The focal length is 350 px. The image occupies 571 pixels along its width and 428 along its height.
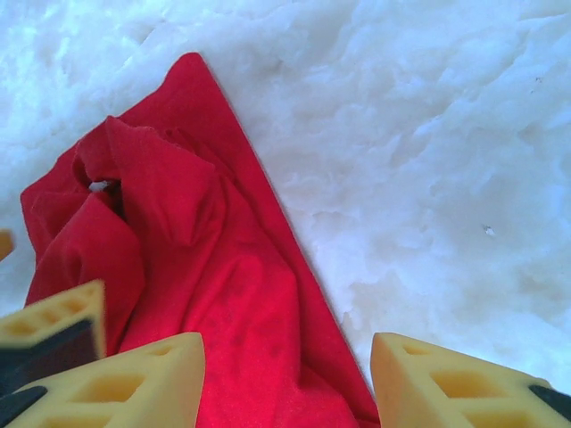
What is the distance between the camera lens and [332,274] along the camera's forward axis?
216 millimetres

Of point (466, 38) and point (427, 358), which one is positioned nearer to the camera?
point (427, 358)

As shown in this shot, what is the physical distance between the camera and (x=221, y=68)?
0.273 meters

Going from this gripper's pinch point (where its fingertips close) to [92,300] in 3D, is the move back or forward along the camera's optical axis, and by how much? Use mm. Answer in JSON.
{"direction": "forward", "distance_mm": 66}

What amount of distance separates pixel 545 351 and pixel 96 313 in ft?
0.702

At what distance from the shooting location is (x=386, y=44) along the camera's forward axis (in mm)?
228

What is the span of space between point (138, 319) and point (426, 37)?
248mm

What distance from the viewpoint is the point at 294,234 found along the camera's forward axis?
9.03 inches

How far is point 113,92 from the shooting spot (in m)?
0.313

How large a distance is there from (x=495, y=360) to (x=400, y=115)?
14.7 centimetres

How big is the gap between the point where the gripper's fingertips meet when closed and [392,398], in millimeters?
28

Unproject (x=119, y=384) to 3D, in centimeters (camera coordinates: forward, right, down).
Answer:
(7.1, -3.4, 3.4)

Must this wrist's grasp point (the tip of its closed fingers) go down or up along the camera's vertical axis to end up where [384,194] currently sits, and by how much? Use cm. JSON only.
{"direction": "up", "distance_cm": 4.9}

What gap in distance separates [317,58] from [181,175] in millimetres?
130

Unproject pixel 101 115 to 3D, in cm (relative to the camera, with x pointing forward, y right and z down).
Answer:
(31.4, -16.7, -9.2)

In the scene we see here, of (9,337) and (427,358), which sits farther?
(9,337)

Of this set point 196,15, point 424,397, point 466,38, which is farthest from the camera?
point 196,15

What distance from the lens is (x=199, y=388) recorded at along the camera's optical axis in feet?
0.295

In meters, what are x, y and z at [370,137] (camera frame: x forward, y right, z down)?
(0.222, 0.054, -0.051)

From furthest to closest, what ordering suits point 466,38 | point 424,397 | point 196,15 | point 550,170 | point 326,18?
1. point 196,15
2. point 326,18
3. point 466,38
4. point 550,170
5. point 424,397

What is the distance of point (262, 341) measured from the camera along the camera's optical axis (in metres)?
0.205

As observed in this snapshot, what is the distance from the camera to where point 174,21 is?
0.301 metres

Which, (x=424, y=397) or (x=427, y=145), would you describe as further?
(x=427, y=145)

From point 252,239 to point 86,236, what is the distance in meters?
0.093

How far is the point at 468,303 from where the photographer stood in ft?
0.614

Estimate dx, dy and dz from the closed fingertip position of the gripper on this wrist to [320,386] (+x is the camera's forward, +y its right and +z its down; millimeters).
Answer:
(103, 19, 60)

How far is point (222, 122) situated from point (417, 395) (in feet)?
0.757
